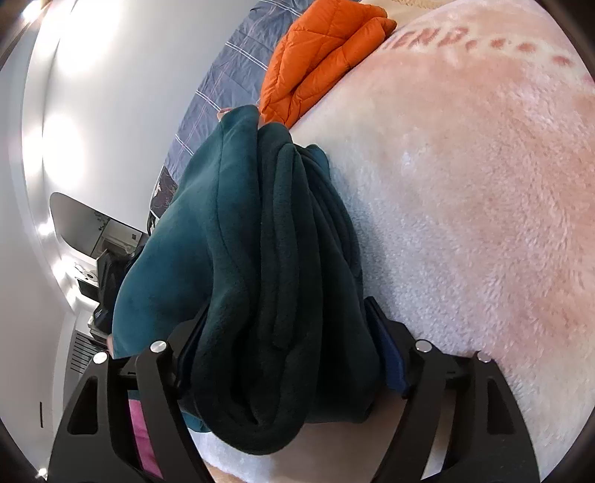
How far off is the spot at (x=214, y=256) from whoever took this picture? about 3.9 inches
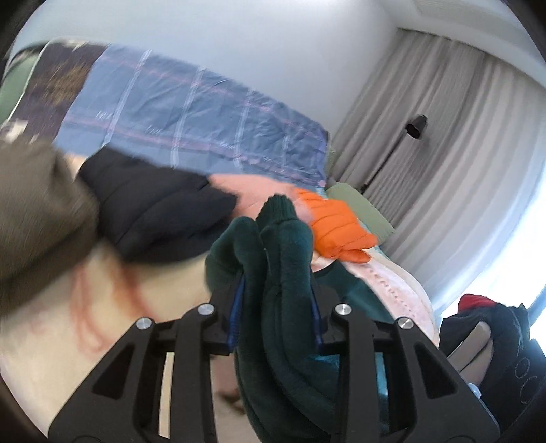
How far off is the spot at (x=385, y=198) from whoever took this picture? about 52.8 inches
